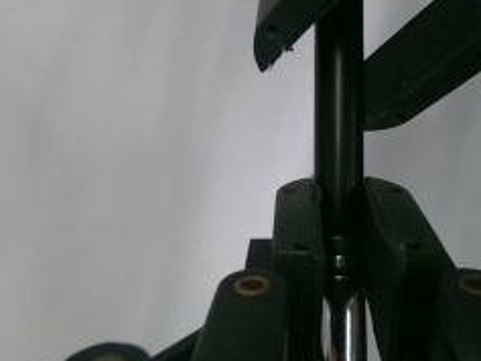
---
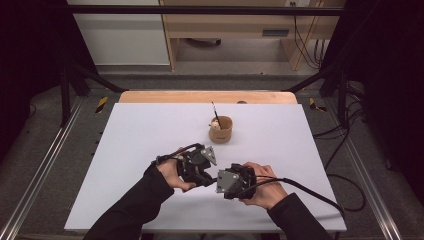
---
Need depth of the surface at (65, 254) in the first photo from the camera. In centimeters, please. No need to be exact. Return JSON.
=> {"answer_cm": 20}
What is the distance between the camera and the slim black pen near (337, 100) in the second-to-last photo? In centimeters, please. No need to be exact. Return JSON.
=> {"answer_cm": 9}
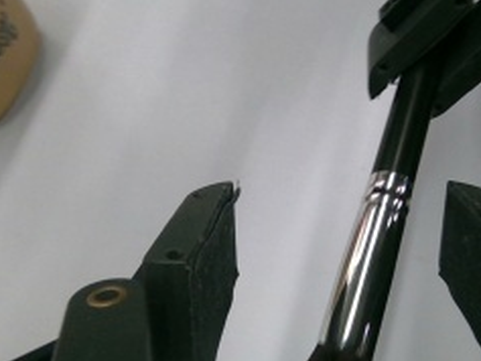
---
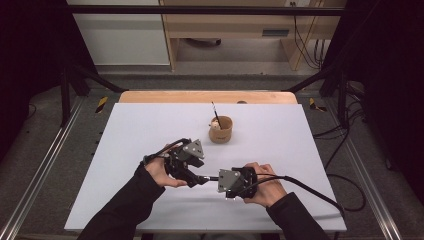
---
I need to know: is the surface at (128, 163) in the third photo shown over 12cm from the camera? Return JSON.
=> {"answer": true}
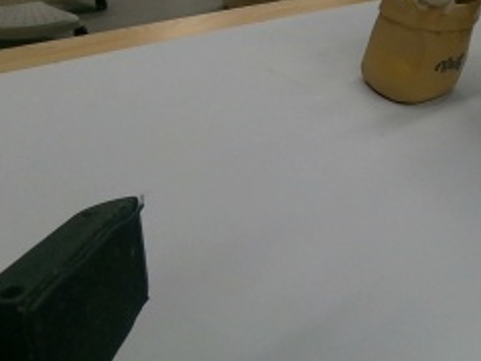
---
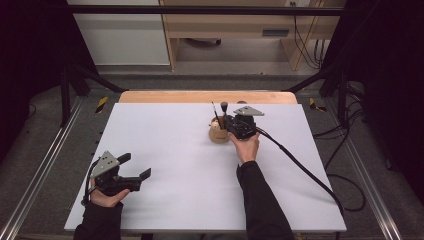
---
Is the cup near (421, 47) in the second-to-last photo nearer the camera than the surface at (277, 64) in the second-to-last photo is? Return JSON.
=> {"answer": true}
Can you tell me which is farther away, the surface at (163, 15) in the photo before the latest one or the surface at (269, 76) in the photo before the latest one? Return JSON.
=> {"answer": "surface at (163, 15) in the photo before the latest one"}
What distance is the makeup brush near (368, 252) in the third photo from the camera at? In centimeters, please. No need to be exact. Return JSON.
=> {"answer_cm": 9}
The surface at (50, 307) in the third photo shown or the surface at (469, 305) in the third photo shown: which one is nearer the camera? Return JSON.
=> {"answer": "surface at (469, 305) in the third photo shown"}
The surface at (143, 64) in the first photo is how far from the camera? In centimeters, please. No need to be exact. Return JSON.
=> {"answer_cm": 21}
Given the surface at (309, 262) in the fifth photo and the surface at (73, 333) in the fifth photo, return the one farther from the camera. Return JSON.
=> {"answer": "surface at (309, 262) in the fifth photo"}
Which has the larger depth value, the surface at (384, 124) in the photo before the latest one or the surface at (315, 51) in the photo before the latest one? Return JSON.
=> {"answer": "surface at (315, 51) in the photo before the latest one"}
